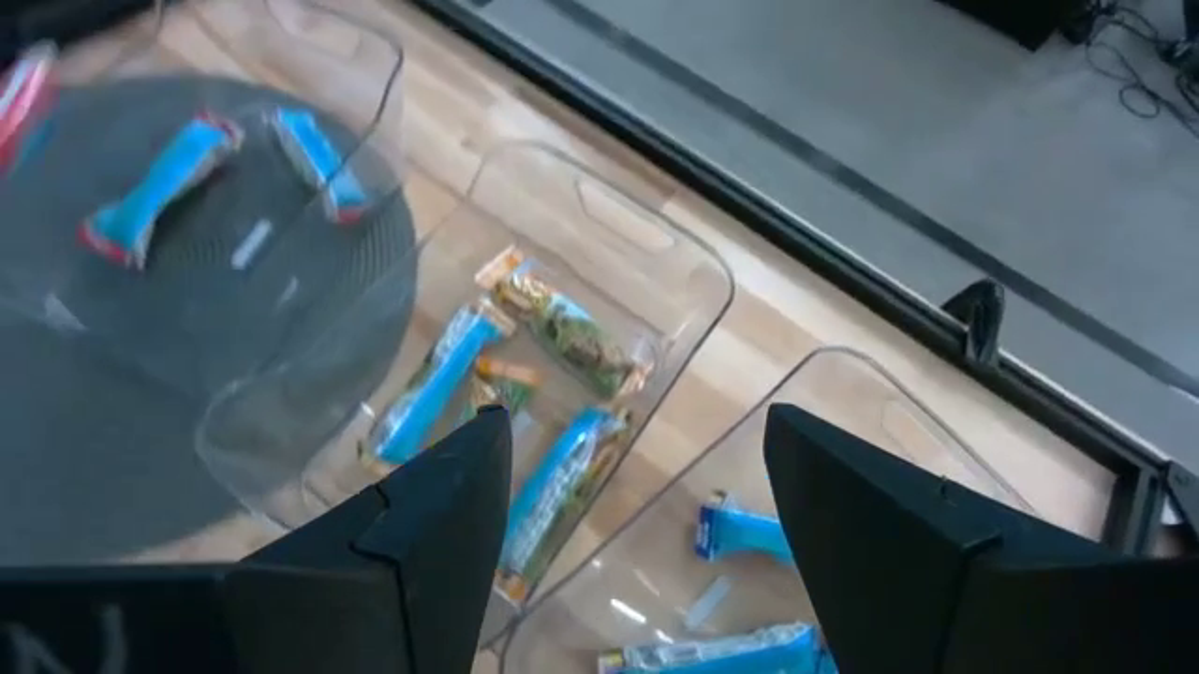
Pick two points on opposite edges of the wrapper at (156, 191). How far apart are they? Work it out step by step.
Actual span ≈ 12.6 cm
Endpoints: (104, 256), (216, 118)
Apparent span = √((216 - 104)² + (256 - 118)²) = 178 px
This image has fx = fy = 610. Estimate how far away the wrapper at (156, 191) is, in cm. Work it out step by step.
Distance = focal length × actual span / apparent span = 610 × 12.6 / 178 = 43.2 cm
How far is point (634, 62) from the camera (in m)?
1.968
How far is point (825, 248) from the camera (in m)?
0.492
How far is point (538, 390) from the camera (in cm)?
40.4
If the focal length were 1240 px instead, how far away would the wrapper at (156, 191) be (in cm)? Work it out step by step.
Distance = focal length × actual span / apparent span = 1240 × 12.6 / 178 = 87.8 cm
